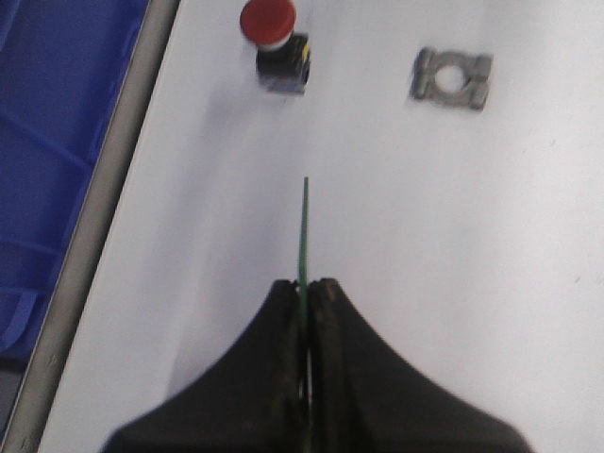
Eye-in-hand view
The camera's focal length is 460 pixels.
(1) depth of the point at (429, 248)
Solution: Roughly 325 millimeters.
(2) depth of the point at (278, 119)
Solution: Roughly 370 millimeters.
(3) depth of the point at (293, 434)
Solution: Roughly 76 millimeters.
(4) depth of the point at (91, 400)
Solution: Roughly 340 millimeters.
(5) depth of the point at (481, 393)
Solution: Roughly 298 millimeters.
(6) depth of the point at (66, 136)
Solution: Roughly 323 millimeters.
